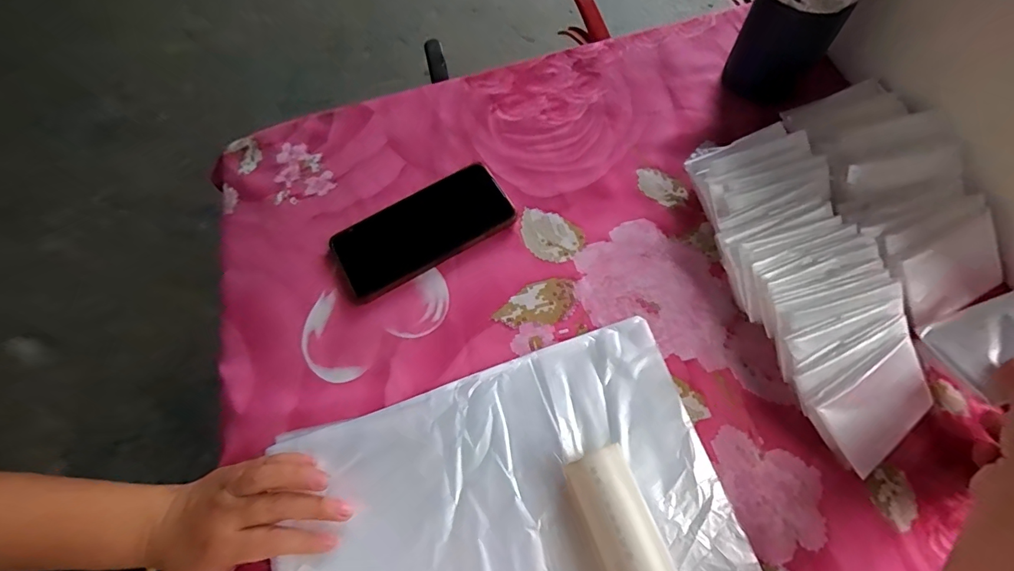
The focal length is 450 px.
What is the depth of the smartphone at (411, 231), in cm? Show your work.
Edges: (339, 274), (502, 190)
Real span parallel to the image plane: about 16.9 cm
Apparent span = sqrt((502 - 339)^2 + (274 - 190)^2) = 183 px
Depth = focal length * real span / apparent span = 450 * 16.9 / 183 = 41.6 cm
